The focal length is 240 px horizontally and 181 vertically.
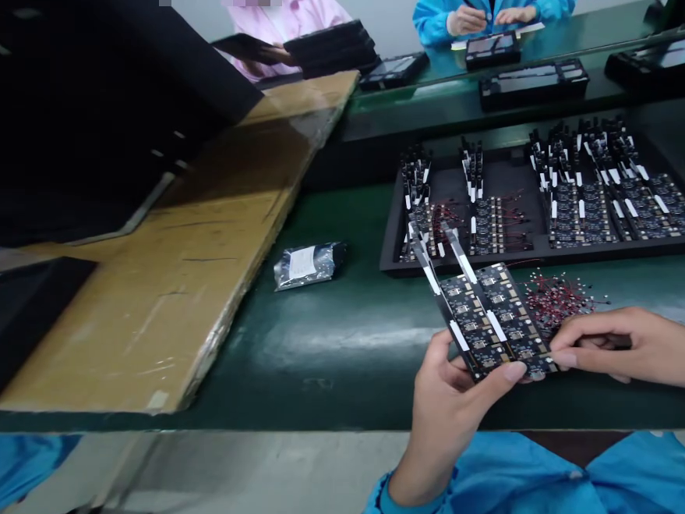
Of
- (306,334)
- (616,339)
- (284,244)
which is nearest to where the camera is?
(616,339)

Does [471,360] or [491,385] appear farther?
[471,360]

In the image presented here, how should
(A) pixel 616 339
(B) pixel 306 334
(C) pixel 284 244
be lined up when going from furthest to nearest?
(C) pixel 284 244
(B) pixel 306 334
(A) pixel 616 339

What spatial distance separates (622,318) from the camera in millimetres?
112

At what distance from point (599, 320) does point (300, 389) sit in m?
0.363

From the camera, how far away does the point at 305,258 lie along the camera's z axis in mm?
462

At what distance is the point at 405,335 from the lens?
310 mm

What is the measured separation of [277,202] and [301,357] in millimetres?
391

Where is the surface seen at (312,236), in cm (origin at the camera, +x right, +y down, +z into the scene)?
(-4.7, -4.8, 53.8)

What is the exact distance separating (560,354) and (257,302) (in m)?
0.455

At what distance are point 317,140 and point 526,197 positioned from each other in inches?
22.49

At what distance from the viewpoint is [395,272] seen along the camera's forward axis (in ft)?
1.135

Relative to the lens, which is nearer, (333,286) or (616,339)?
(616,339)

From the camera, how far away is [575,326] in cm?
13.9

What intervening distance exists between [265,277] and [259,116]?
70.2cm

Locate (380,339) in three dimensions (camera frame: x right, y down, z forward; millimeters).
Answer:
(43, 140, 330)

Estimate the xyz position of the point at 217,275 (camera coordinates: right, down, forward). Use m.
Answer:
(-0.181, 0.042, 0.563)

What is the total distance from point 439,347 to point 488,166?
1.273 ft

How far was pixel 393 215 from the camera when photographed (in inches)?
15.41

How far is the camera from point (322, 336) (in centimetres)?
38.6

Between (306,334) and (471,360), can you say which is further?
(306,334)

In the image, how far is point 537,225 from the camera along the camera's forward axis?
261mm

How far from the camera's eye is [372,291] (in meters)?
0.380
